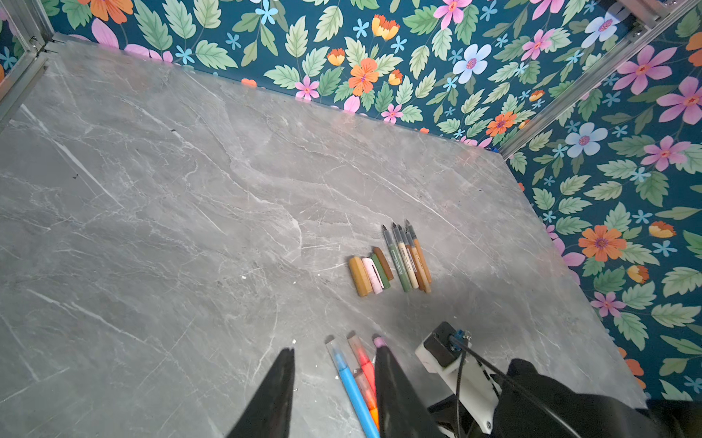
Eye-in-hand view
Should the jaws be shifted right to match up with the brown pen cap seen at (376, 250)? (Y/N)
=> Y
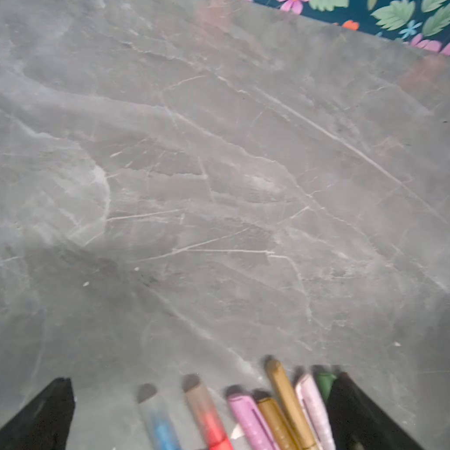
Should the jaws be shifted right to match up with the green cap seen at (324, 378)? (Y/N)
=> Y
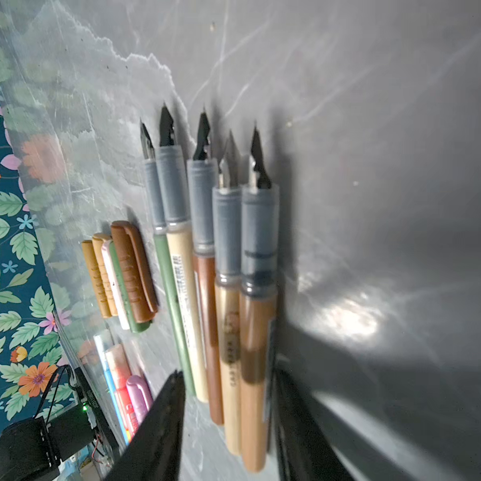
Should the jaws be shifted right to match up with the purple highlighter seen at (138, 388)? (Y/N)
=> N
